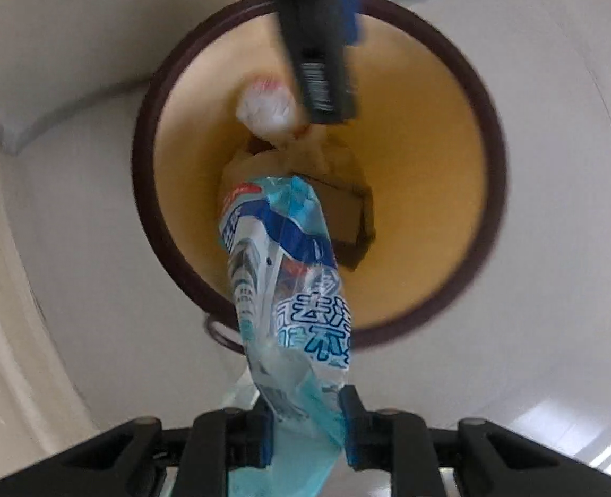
> i need the depth for the spot at (164, 356)
490 millimetres
> So is the spot at (20, 365) further from the camera than 200 millimetres, would you say? (Y/N)
Y
> Give me the depth of the spot at (179, 66).
237 millimetres
> Compare the spot at (244, 32) with the spot at (519, 201): which one is closer to the camera?
The spot at (244, 32)
> Give me the depth of the spot at (572, 361).
574 millimetres
> What depth does the camera see the spot at (604, 156) at?
570 millimetres
